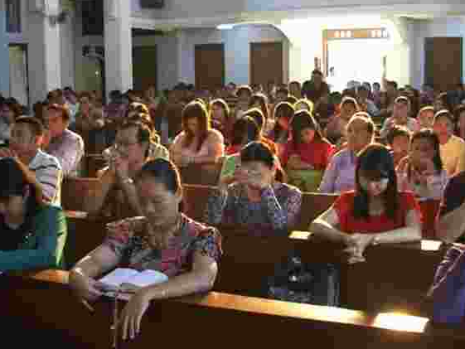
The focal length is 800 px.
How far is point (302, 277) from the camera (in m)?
3.691
